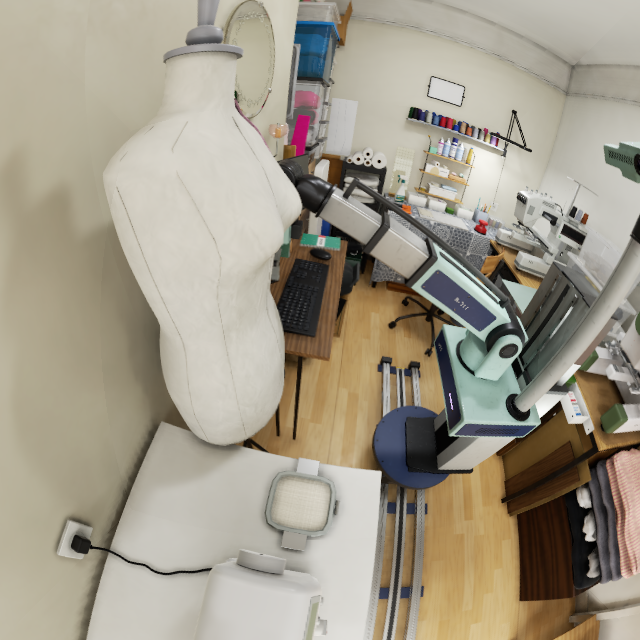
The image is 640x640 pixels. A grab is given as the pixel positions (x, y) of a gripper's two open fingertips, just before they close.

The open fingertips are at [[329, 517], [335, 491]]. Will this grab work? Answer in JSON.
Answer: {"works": false, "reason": "too_narrow"}

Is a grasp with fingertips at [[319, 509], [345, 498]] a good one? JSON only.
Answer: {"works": true}

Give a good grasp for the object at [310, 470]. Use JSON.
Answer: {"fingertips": [[322, 509], [343, 514]]}

